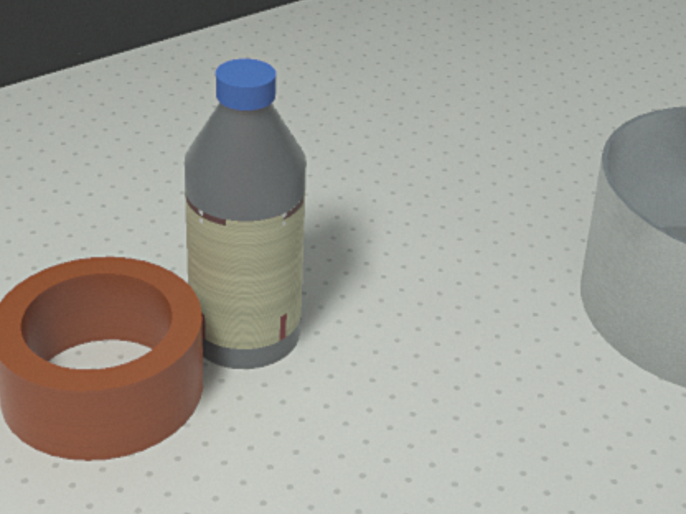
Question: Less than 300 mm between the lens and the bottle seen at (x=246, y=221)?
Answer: No

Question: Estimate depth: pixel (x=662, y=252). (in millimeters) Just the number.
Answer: 629

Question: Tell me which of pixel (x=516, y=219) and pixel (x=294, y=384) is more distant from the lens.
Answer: pixel (x=516, y=219)

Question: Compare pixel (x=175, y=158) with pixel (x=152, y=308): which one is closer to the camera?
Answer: pixel (x=152, y=308)

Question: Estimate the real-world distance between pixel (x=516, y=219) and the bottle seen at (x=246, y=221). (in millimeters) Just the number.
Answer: 252

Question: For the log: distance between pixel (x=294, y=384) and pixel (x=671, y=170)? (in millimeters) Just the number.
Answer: 292

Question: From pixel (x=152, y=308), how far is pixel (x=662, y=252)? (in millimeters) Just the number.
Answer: 279

